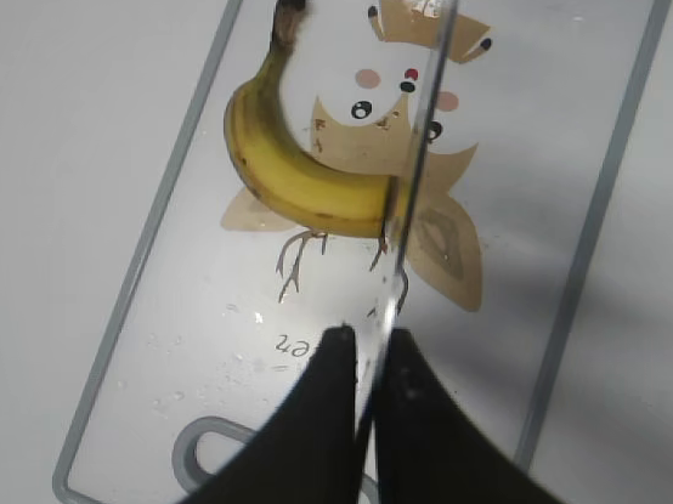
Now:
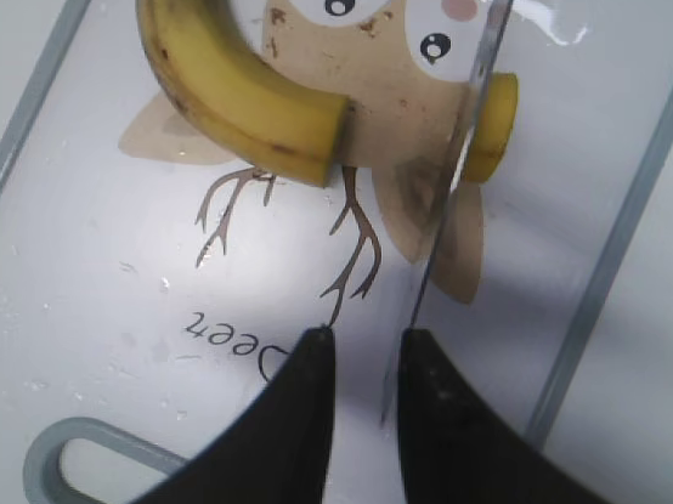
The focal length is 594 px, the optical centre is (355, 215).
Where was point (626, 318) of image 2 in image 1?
[599, 314]
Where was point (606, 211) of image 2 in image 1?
[572, 235]
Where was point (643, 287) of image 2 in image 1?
[609, 289]
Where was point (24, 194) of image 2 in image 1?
[161, 264]
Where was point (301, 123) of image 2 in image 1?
[340, 196]
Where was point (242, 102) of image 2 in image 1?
[300, 187]
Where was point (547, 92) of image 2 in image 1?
[516, 153]
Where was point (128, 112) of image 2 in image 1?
[224, 200]
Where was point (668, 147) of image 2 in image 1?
[614, 182]
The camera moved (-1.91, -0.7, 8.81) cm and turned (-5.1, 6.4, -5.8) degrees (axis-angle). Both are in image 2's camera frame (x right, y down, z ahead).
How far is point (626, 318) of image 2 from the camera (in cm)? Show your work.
In image 1: (599, 314)
Lens distortion: small
Without the rotation = (599, 314) rotated by (5.1, -6.4, 5.8) degrees = (514, 277)
Shift in x = 514 - 626 = -112 px
Pixels from centre = 514 - 355 = 159 px
Depth = (focal length * move right - pixels from centre * move ahead) / shift = (594 * (-1.91) - 159 * 8.81) / (-112) = (-1134.54 - 1400.79) / (-112) = -2535.33 / (-112) = 22.6 cm
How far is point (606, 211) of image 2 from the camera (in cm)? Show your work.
In image 1: (572, 235)
Lens distortion: small
Without the rotation = (572, 235) rotated by (5.1, -6.4, 5.8) degrees = (499, 200)
Shift in x = 499 - 606 = -107 px
Pixels from centre = 499 - 355 = 144 px
Depth = (focal length * move right - pixels from centre * move ahead) / shift = (594 * (-1.91) - 144 * 8.81) / (-107) = (-1134.54 - 1268.64) / (-107) = -2403.18 / (-107) = 22.5 cm
